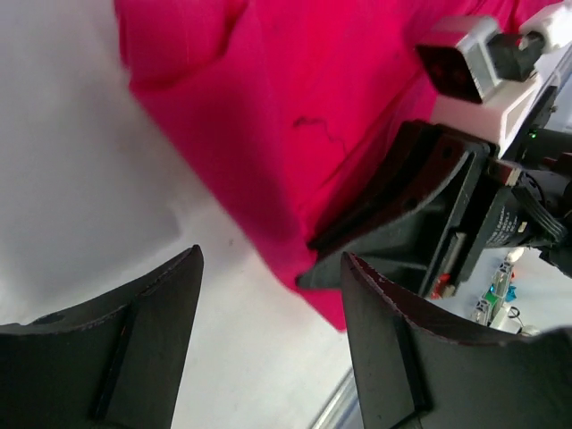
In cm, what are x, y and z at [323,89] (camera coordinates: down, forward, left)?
(-6.6, 18.2, -2.0)

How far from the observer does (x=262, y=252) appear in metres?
0.187

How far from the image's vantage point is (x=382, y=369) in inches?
3.42

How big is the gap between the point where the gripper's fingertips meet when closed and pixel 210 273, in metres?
0.052

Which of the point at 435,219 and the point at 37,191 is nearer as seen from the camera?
the point at 37,191

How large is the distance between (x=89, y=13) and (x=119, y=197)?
62 mm

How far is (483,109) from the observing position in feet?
0.612

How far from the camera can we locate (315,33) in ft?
0.529

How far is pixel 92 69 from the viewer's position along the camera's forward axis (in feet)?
0.366

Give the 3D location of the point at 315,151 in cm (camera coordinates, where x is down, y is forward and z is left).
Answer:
(-3.7, 19.6, -1.8)

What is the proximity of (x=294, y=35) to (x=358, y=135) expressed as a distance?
8.2cm

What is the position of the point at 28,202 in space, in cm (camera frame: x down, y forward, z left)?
(-0.5, 11.4, 8.4)

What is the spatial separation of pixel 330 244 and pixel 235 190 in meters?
0.084

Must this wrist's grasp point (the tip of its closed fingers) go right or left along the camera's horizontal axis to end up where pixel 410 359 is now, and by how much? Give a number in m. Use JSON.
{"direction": "right", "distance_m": 0.030}

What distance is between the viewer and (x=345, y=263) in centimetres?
14.0

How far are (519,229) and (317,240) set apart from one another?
0.130 meters

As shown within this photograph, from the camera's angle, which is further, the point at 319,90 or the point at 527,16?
the point at 527,16

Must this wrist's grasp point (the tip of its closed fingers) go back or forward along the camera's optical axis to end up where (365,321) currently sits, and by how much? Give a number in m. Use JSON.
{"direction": "back", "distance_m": 0.046}

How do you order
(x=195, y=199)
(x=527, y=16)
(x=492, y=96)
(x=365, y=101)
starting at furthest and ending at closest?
(x=527, y=16) > (x=365, y=101) > (x=492, y=96) > (x=195, y=199)

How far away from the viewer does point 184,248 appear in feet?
0.549

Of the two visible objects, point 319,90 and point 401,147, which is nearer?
point 319,90

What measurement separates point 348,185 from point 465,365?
0.185m

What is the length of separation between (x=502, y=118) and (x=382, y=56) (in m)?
0.075

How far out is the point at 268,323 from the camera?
0.245 meters

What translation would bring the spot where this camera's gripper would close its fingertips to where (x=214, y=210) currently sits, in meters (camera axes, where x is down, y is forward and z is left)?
(-0.021, 0.021, 0.028)

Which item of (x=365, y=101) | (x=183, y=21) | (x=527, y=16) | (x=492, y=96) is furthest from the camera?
(x=527, y=16)

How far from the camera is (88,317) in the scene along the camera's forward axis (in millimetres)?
76
